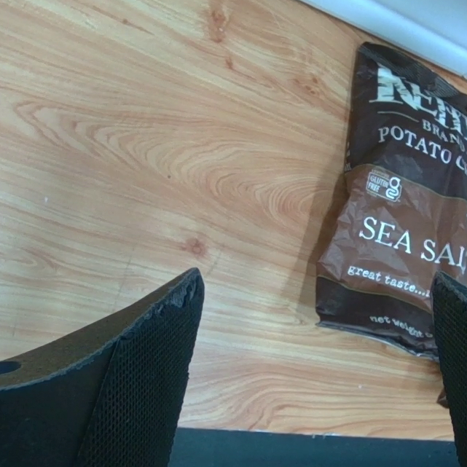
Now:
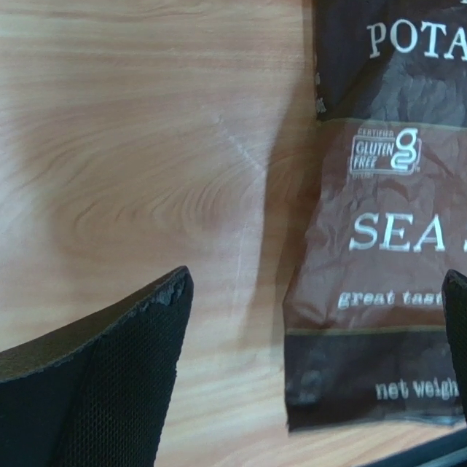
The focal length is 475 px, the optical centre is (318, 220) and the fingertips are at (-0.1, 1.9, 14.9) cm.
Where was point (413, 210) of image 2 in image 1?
[395, 223]
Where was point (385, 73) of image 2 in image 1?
[386, 146]
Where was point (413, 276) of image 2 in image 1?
[392, 265]
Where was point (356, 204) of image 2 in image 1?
[366, 209]
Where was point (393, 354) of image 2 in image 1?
[381, 304]
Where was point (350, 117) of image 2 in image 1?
[368, 164]
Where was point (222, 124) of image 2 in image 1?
[298, 160]
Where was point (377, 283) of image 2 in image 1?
[372, 264]
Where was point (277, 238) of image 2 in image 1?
[314, 233]
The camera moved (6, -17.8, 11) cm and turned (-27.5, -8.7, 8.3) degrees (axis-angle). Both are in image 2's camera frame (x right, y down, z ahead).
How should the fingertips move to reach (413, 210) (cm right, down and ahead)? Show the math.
Match in image 1: (395, 223)
Lens distortion: small
With the camera's turn undone = (395, 223) rotated by (27.5, 8.7, -8.3) degrees = (469, -48)
Shift in y = -48 - 210 = -258 px
Pixels from centre = -48 - 220 = -268 px
Depth = (focal length * move down - pixels from centre * move ahead) / shift = (475 * (-17.8) - (-268) * 11) / (-258) = (-8455 - (-2948)) / (-258) = -5507 / (-258) = 21.3 cm
Right of the camera = (x - centre x) * depth / focal length = (413 - 318) * 21.3 / 475 = 4.3 cm
Down from the camera = (y - centre y) * depth / focal length = (210 - 220) * 21.3 / 475 = -0.4 cm
From the fingertips = (right, down, depth) - fingertips = (4.3, -0.4, 21.3) - (-0.1, 1.9, 14.9) = (4.4, -2.3, 6.4) cm
Is that point where the fingertips would close? no
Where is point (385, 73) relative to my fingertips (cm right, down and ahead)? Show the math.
Match in image 1: (386, 146)
Lens distortion: small
With the camera's turn undone = (386, 146) rotated by (27.5, 8.7, -8.3) degrees = (454, -157)
Shift in y = -157 - 73 = -230 px
Pixels from centre = -157 - 220 = -377 px
Depth = (focal length * move down - pixels from centre * move ahead) / shift = (475 * (-17.8) - (-377) * 11) / (-230) = (-8455 - (-4147)) / (-230) = -4308 / (-230) = 18.7 cm
Right of the camera = (x - centre x) * depth / focal length = (385 - 318) * 18.7 / 475 = 2.6 cm
Down from the camera = (y - centre y) * depth / focal length = (73 - 220) * 18.7 / 475 = -5.8 cm
From the fingertips = (right, down, depth) - fingertips = (2.6, -5.8, 18.7) - (-0.1, 1.9, 14.9) = (2.7, -7.7, 3.8) cm
Is that point where the fingertips would close? no
